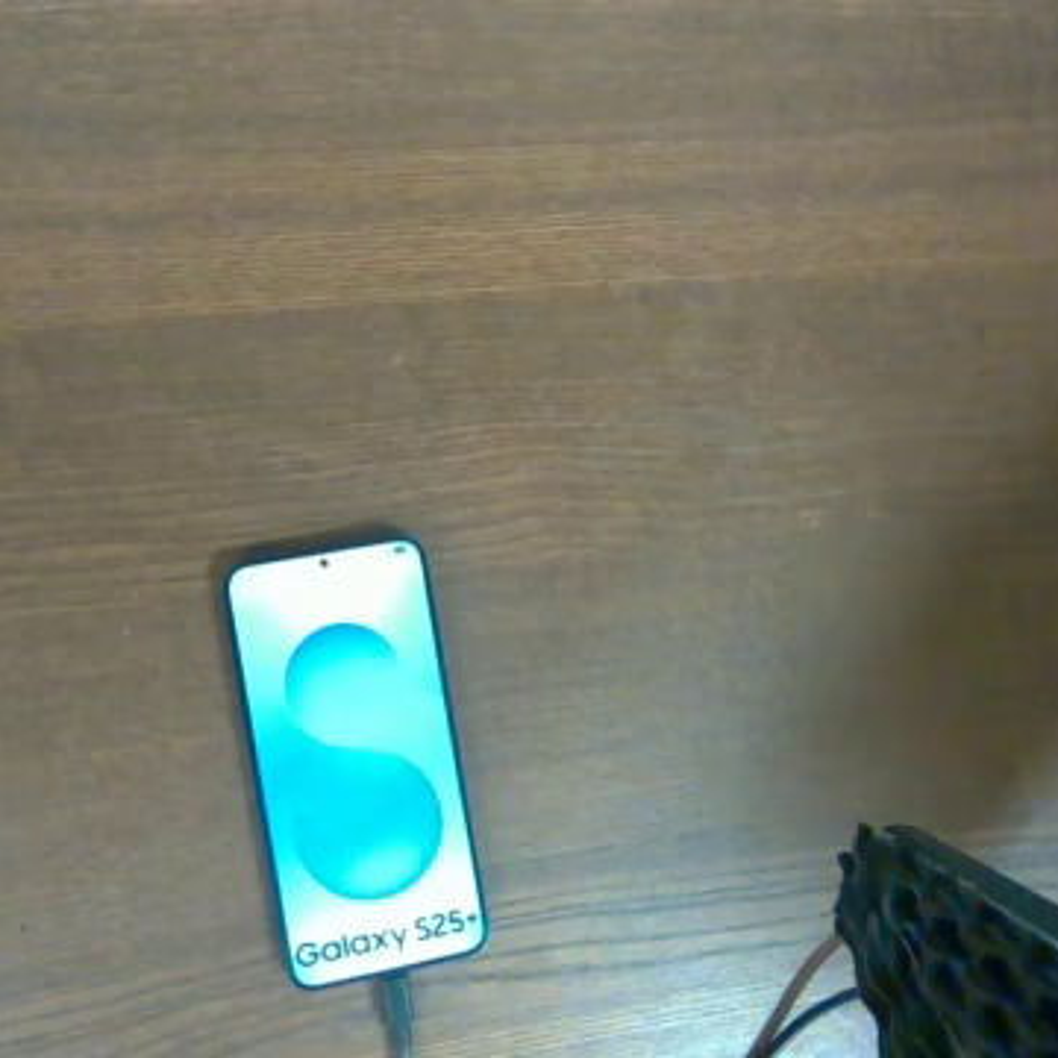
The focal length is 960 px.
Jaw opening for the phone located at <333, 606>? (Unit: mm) approx. 73 millimeters
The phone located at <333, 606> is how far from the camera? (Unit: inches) approx. 13.9 inches
